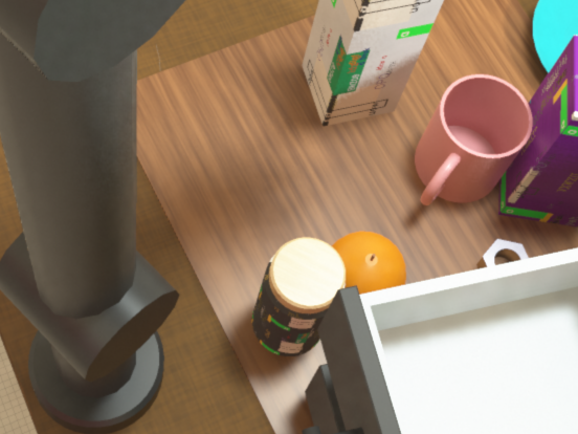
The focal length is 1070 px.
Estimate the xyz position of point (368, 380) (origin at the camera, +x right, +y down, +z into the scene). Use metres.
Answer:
(0.045, 0.093, 0.613)

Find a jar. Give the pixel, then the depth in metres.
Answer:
(296,296), 0.781 metres

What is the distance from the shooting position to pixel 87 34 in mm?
340

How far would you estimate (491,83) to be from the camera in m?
0.924

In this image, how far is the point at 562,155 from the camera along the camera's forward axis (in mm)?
857

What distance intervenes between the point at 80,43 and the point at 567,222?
2.317ft

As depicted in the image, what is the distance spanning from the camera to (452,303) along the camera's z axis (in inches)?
27.32

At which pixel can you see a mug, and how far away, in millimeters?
(480, 128), 989 millimeters

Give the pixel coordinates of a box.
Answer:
(368,36)

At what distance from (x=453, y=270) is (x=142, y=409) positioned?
0.299 meters

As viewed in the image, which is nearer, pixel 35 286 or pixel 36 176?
pixel 36 176

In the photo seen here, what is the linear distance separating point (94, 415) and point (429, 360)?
274 mm

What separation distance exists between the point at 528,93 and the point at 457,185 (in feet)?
0.489

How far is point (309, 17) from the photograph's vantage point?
40.50 inches

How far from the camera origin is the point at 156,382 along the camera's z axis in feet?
2.750

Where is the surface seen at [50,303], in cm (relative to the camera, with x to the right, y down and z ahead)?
(-14.3, 5.2, 63.9)

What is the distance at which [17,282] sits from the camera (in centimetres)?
66.1

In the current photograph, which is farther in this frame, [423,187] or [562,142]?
[423,187]

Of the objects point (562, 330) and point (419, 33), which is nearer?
point (562, 330)

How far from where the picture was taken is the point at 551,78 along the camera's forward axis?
872 millimetres
